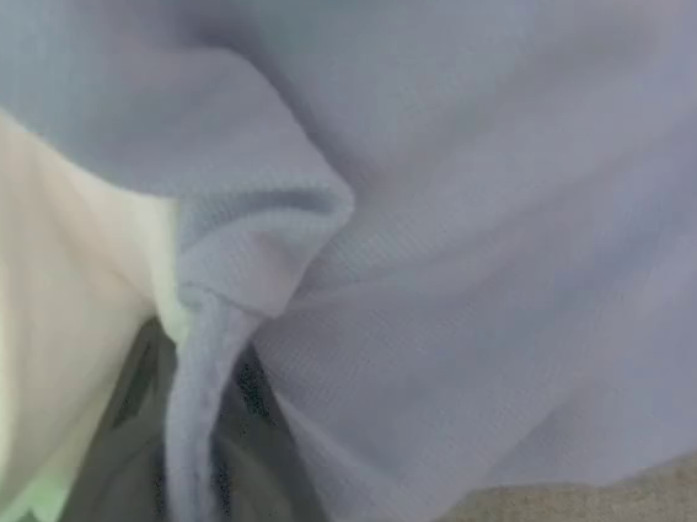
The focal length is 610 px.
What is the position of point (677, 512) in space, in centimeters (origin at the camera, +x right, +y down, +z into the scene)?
(6.9, 5.3, 14.5)

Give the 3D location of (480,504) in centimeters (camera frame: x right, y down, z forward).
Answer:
(2.4, 4.6, 12.4)

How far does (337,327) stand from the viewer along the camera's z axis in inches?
4.07

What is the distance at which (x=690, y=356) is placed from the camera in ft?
0.457

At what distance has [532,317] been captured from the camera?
0.119 meters

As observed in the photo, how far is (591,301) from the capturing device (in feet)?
0.407

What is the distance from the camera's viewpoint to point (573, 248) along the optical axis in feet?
0.404

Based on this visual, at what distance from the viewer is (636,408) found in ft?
0.437

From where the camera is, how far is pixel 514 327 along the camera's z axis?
0.117 m

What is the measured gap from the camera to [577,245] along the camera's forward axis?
123 mm

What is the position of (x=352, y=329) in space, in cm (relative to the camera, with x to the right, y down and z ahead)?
(0.0, 1.2, 10.4)

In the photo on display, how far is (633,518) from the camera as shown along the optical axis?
0.140m
